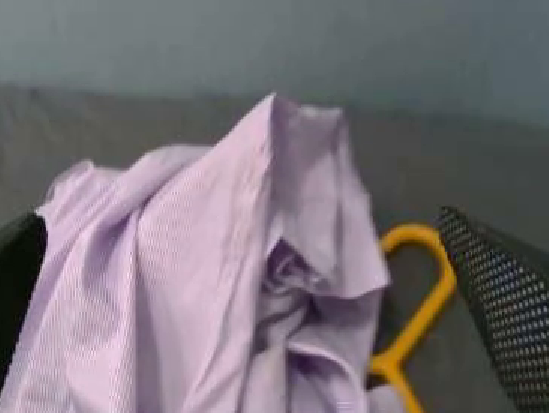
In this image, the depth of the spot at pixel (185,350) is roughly 12 inches.
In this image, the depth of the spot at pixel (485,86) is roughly 21 inches.
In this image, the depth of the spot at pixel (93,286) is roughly 12 inches.
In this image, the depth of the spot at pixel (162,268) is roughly 12 inches.
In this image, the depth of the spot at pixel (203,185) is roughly 13 inches.
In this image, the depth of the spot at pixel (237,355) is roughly 11 inches.
